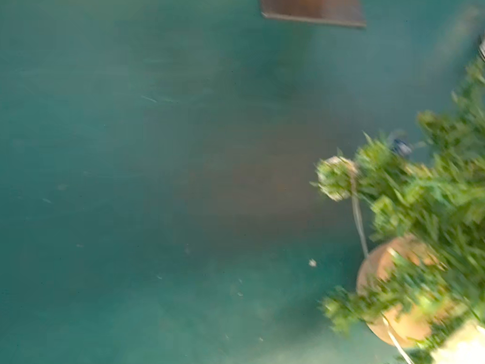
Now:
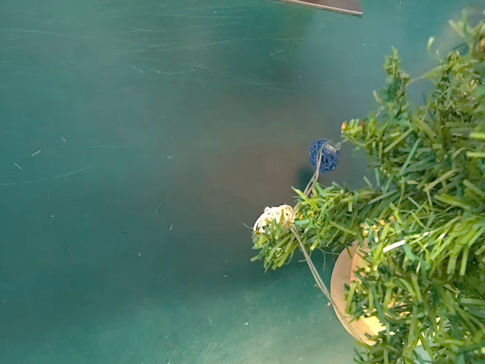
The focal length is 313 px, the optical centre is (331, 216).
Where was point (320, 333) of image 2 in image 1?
[332, 346]
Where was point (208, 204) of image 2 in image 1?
[220, 225]
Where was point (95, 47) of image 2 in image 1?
[109, 80]
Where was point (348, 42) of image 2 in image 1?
[351, 55]
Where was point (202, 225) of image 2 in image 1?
[215, 246]
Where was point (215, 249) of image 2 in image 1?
[229, 269]
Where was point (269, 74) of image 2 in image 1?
[275, 94]
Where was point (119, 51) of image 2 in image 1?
[132, 83]
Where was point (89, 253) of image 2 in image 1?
[113, 279]
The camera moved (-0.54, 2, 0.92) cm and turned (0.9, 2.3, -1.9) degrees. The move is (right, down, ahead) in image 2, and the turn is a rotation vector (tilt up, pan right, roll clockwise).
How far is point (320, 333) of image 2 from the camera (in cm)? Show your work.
Match in image 1: (332, 346)
Lens distortion: small, but non-square pixels can throw off triangulation
Estimated depth ≈ 29.4 cm
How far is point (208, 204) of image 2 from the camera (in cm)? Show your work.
Match in image 1: (220, 225)
Lens distortion: small
Corrected for the turn = (220, 225) rotated by (-0.9, -2.3, 1.9) degrees = (205, 226)
Shift in y = 226 − 204 = 22 px
Pixels from centre = 226 − 216 = 10 px
Depth = (focal length × move down − pixels from centre × move ahead) ÷ shift = (313 × 2 − 10 × 0.92) ÷ 22 = (626 − 9.2) ÷ 22 = 616.8 ÷ 22 = 28.0 cm
